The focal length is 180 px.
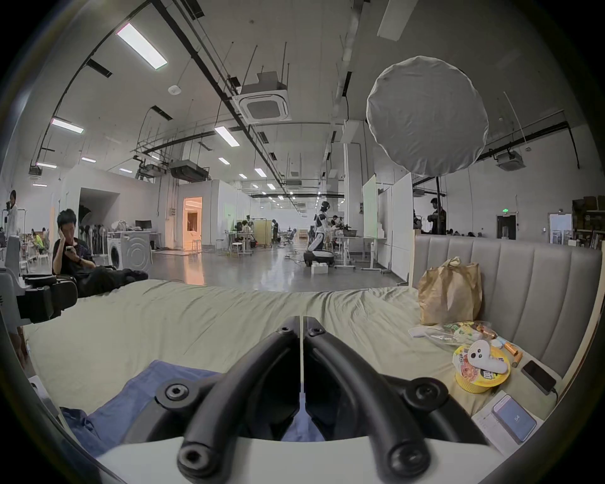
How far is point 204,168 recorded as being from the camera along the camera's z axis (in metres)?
6.50

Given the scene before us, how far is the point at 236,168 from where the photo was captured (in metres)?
7.32

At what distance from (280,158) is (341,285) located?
663.0 centimetres

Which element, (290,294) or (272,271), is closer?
(290,294)

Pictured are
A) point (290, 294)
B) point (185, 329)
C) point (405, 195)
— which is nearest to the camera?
point (185, 329)

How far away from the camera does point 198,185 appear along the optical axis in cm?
650.0

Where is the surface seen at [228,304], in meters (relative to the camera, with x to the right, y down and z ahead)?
(-0.375, 0.313, 0.814)

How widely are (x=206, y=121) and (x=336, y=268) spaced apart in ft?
19.68

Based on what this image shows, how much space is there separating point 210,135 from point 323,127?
3.92m

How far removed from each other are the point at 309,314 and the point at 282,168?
310.17 inches

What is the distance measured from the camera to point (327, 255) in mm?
4067

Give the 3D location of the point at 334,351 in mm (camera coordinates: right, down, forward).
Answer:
(14, 48, 69)

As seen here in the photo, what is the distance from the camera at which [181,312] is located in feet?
2.15

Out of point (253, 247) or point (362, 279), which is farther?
point (253, 247)

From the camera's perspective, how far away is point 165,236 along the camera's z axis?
19.202ft

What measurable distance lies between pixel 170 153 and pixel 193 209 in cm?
266.8

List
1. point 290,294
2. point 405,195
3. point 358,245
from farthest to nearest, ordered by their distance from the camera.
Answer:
point 358,245
point 405,195
point 290,294

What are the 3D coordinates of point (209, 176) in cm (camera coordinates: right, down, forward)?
(-402.5, -284.7, 671.9)

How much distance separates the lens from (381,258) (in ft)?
13.05

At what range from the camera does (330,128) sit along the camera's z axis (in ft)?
17.52

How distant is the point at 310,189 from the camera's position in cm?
749.2

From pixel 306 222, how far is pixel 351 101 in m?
4.88

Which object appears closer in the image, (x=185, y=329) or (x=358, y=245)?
(x=185, y=329)
